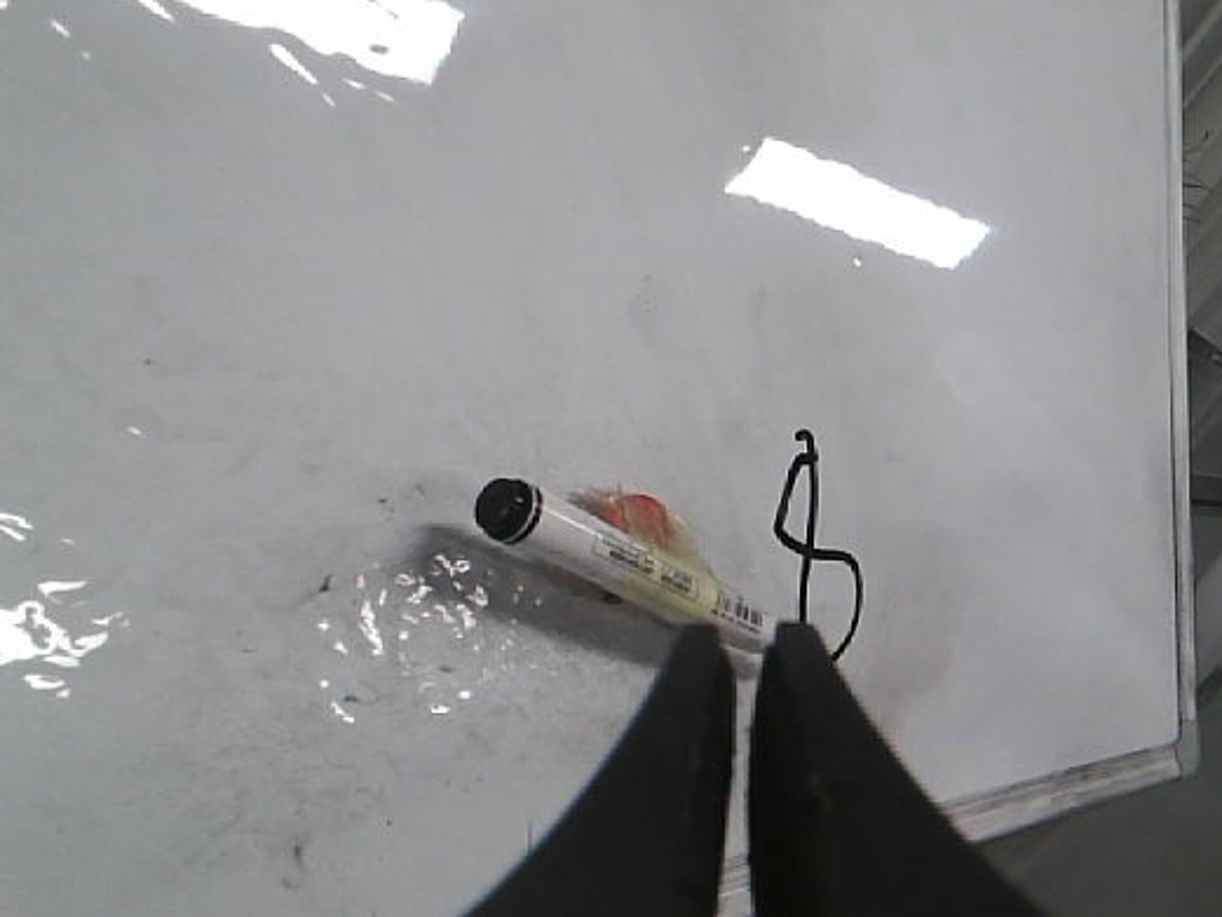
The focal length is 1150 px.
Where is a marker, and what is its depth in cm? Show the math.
Location: (533, 524)
Edge pixels: (614, 591), (637, 540)
Size in pixels = sqrt((637 - 614)^2 + (591 - 540)^2) = 56 px
Physical size: about 1.4 cm
Distance from the camera = focal length * physical size / size in pixels = 1150 * 1.4 / 56 = 28.8 cm
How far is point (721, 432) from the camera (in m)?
0.369
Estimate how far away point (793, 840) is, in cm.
8.4
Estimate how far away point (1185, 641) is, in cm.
66.7
